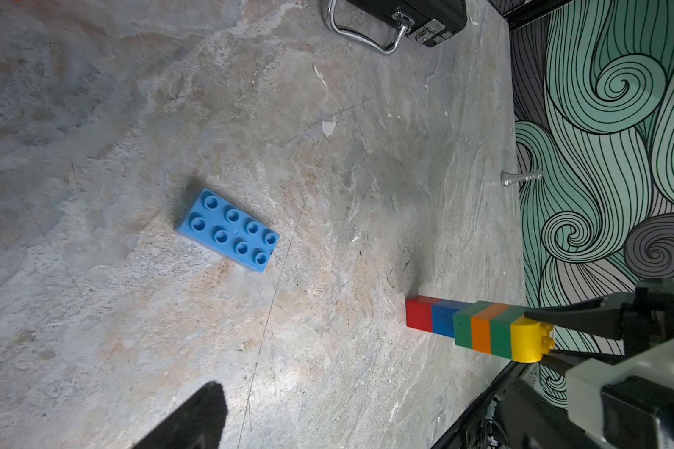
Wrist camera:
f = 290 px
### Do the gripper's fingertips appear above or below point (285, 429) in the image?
In the image, the gripper's fingertips are above point (285, 429).

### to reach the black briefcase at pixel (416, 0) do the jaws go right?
yes

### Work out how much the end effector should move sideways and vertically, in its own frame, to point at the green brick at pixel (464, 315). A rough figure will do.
In the end effector's frame, pointing the fingers straight at the green brick at pixel (464, 315) calls for a shift of 10 cm to the right and 12 cm down.

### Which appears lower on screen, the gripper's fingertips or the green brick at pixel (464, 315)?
In the picture, the gripper's fingertips appear lower than the green brick at pixel (464, 315).

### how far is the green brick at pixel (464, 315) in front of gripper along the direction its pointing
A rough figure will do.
About 16 cm, forward only.

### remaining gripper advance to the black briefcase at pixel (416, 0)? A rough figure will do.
Roughly 33 cm ahead of the tips.

